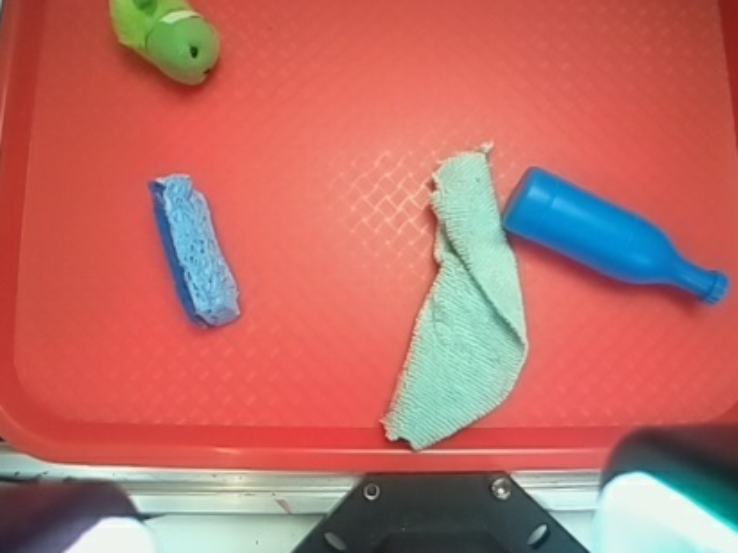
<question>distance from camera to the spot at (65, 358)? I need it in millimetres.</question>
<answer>298</answer>
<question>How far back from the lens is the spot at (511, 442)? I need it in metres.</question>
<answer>0.280</answer>
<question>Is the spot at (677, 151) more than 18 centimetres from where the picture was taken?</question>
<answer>yes</answer>
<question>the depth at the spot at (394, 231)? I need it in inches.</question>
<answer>12.0</answer>
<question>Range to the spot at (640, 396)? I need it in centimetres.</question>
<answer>29.5</answer>
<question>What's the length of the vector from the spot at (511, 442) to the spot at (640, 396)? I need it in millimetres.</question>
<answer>74</answer>
